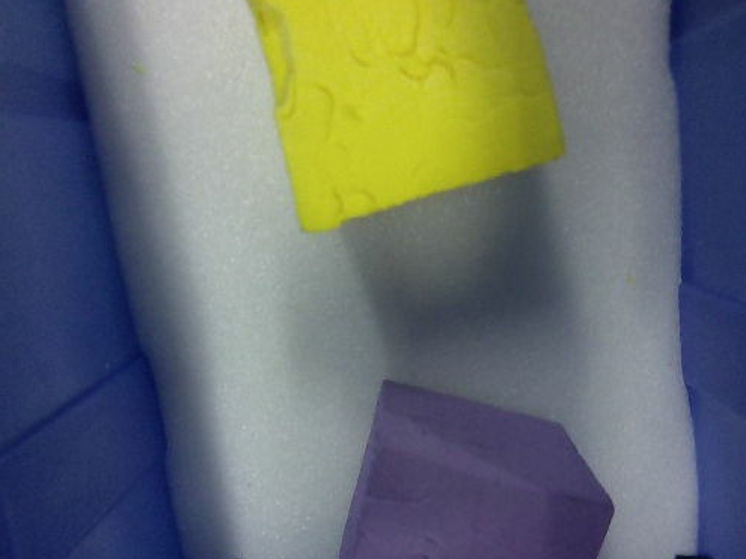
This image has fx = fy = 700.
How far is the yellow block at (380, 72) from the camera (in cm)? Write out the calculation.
Physical span ≈ 5.6 cm
Edge pixels: (273, 99), (538, 33)
Span in pixels = √((538 − 273)² + (99 − 33)²) = 273 px
Distance = focal length × physical span ÷ span in pixels = 700 × 5.6 ÷ 273 = 14.4 cm
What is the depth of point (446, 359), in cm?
22.0
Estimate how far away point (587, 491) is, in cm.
17.3
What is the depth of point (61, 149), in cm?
19.0
